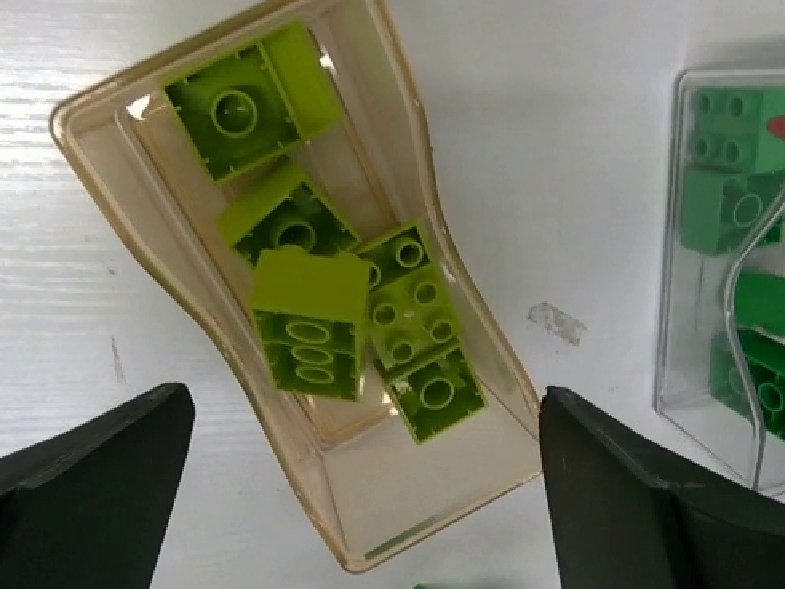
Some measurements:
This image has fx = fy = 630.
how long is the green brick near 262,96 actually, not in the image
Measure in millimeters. 44mm.
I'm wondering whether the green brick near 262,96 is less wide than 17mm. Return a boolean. False
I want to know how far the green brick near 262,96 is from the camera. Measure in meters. 0.182m.
